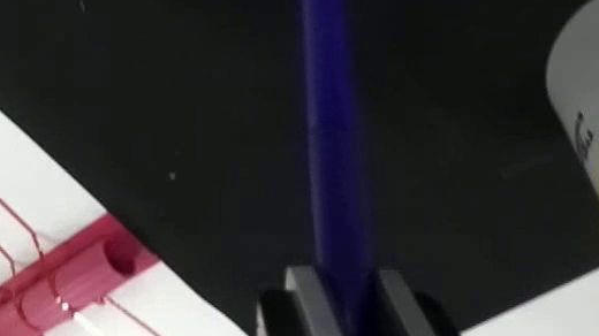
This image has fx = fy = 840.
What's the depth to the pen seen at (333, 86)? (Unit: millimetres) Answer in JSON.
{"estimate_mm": 192}
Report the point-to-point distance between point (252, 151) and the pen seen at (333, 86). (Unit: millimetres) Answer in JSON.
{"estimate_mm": 233}
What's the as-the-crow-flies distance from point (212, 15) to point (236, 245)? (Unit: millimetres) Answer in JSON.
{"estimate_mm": 131}
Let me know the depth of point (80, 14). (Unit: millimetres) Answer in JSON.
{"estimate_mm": 391}
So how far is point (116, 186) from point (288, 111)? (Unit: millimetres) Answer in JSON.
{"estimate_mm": 103}
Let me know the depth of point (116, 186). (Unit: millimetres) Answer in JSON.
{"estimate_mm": 440}
